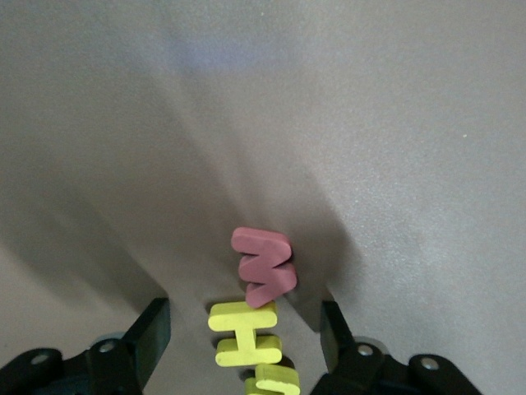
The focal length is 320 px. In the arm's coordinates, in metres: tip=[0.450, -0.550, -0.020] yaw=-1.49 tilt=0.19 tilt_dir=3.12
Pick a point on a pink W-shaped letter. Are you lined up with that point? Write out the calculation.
Pink W-shaped letter: pixel (265, 267)
Spot straight below the gripper: (245, 321)
Gap right in the image ≈ 0.011 m
Gap up in the image ≈ 0.042 m
Image right, in the arm's axes = (cos(yaw), sin(yaw)) = (cos(-1.49), sin(-1.49)) = (0.081, -0.997)
Image up, in the arm's axes = (-sin(yaw), cos(yaw)) = (0.997, 0.081)
Move = gap right × image right + gap up × image up = 0.011 × (0.081, -0.997) + 0.042 × (0.997, 0.081) = (0.043, -0.008) m
Target = tip + move = (0.450, -0.550) + (0.043, -0.008) = (0.493, -0.558) m
Length of the move = √(0.043² + (-0.008)²) = 0.044 m
Lined up (within 0.02 m)? 0.044 ≥ 0.02, so no
